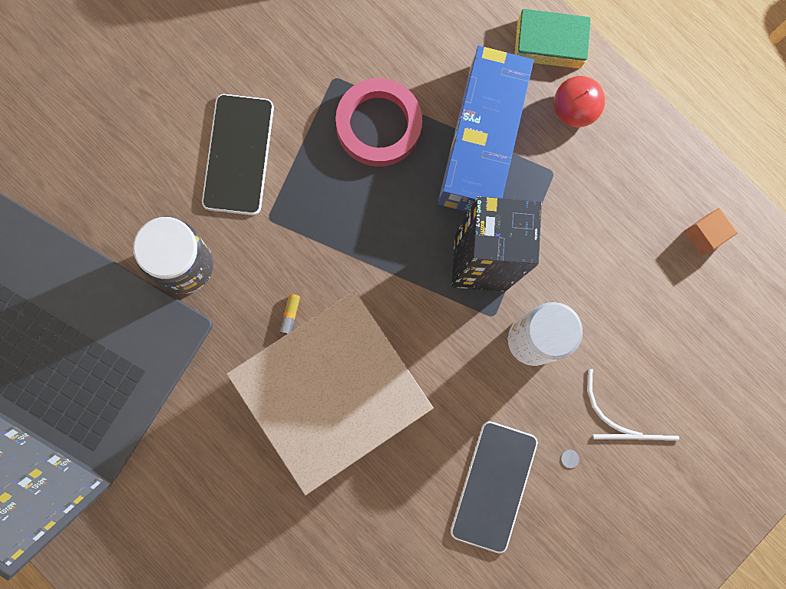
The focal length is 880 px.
Operator: Please tell me the depth of the spot at pixel (536,25) as seen from the camera.
Robot: 115.1 centimeters
Operator: Distance of the box located at (497,244) from the lens?
Robot: 93.5 centimeters
Operator: If you measured straight from the spot at pixel (579,1) to the cube located at (711,231) with a ruler, what would you get?
Robot: 118.7 centimeters
Operator: How much more depth does the spot at pixel (579,1) have than the cube located at (711,231)?
Robot: 100.7 centimeters
